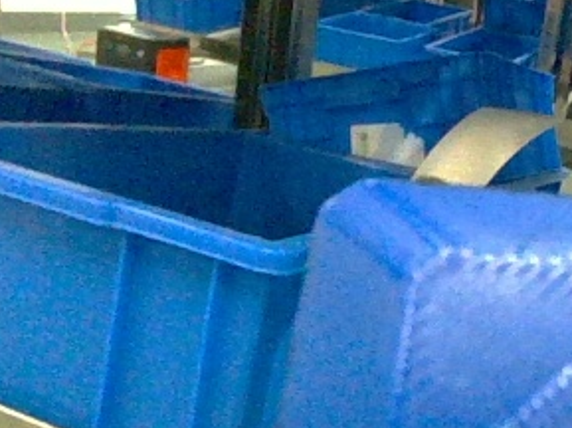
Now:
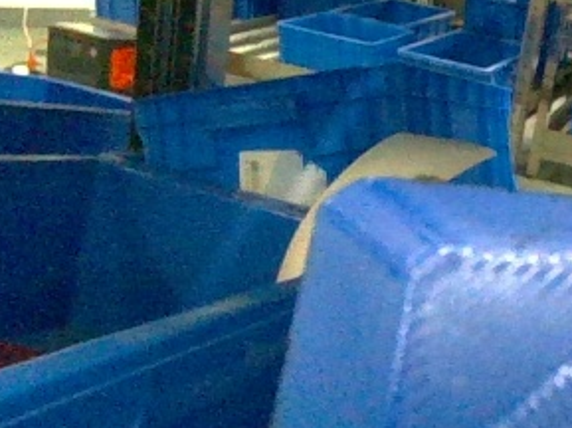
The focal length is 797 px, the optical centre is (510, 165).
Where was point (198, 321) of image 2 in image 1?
hidden
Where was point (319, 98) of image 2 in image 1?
[417, 81]
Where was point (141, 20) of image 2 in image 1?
[244, 22]
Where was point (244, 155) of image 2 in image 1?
[354, 128]
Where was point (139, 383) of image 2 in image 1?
hidden
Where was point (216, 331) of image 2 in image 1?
hidden
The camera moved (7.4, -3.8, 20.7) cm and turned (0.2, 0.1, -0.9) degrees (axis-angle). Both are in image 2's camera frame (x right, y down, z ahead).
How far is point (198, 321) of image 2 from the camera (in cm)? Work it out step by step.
Same point in image 1: hidden, so can't triangulate
Estimated depth ≈ 40.3 cm
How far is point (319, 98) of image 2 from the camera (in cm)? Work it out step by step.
Same point in image 1: (417, 81)
Lens distortion: small
Corrected for the turn = (417, 81) rotated by (-0.2, -0.1, 0.9) degrees = (417, 82)
Disparity in x = 417 - 319 = 98 px
Pixels from centre = 417 - 510 = -93 px
Depth = (focal length × move right - pixels from centre × move ahead) / disparity = (797 × 7.4 - (-93) × 20.7) / 98 = (5897.8 - (-1925.1)) / 98 = 7822.9 / 98 = 79.8 cm
